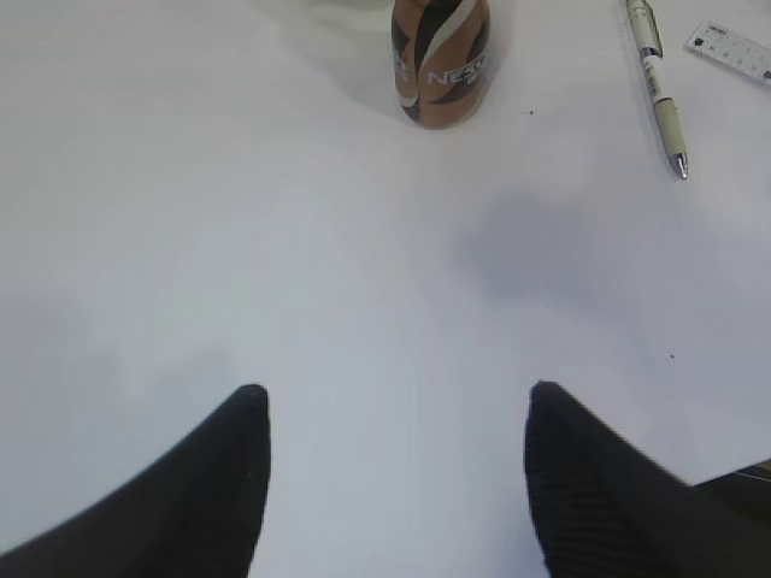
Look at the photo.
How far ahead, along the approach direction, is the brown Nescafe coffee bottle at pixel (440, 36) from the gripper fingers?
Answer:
0.229 m
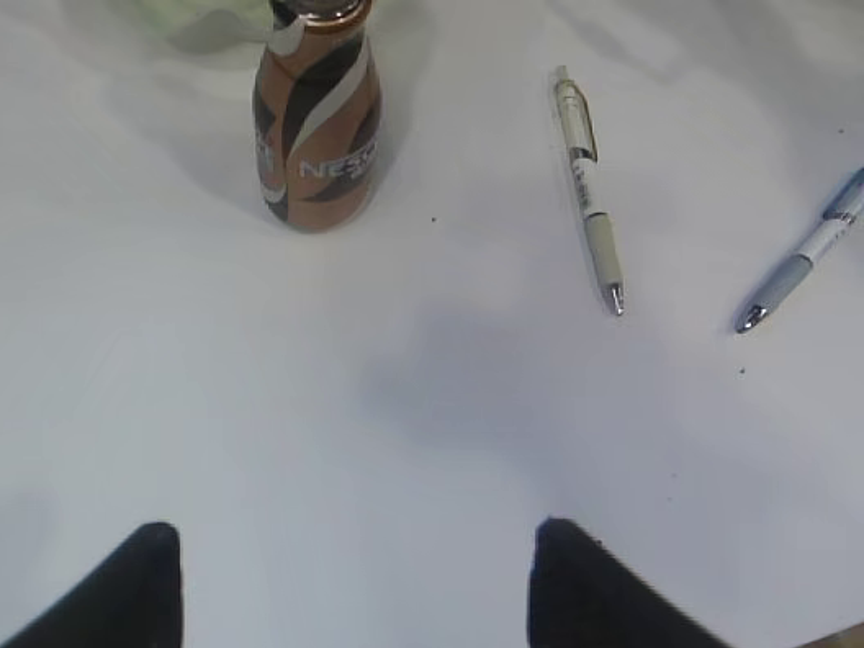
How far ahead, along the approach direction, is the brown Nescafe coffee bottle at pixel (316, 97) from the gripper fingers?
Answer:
0.226 m
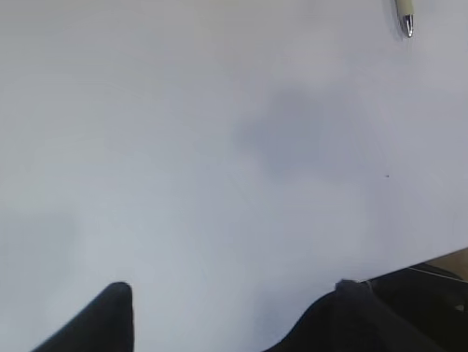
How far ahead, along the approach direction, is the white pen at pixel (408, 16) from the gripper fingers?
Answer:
0.290 m
